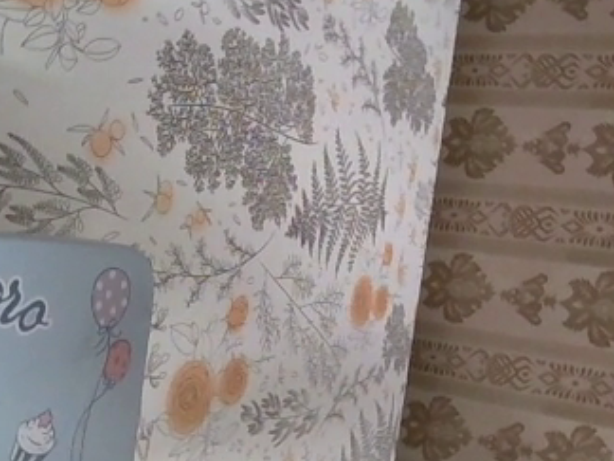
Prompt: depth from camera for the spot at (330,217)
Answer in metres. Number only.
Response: 0.501

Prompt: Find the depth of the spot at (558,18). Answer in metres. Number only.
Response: 0.706

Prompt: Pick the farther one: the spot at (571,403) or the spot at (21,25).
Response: spot at (571,403)

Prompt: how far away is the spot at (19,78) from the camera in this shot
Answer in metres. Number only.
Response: 0.265

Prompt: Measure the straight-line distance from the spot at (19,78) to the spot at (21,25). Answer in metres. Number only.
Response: 0.018

